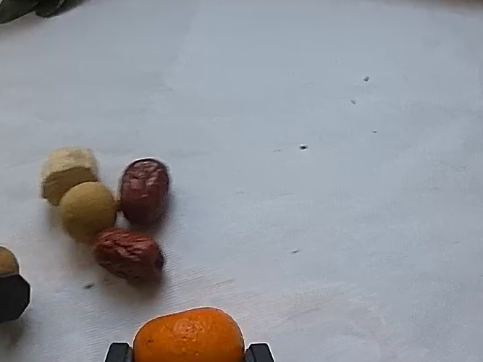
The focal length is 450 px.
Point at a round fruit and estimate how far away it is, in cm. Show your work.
Pixel: (86, 205)
Opposite edges: (64, 228), (110, 191)
Size in pixels = sqrt((110 - 64)**2 + (228 - 191)**2) = 59 px
Physical size ~ 2.3 cm
Distance from the camera = focal length * physical size / size in pixels = 450 * 2.3 / 59 = 17.5 cm
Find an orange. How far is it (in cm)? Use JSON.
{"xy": [186, 356], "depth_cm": 10.9}
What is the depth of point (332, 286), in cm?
14.7
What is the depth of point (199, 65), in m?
0.229
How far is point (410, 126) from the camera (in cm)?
17.3
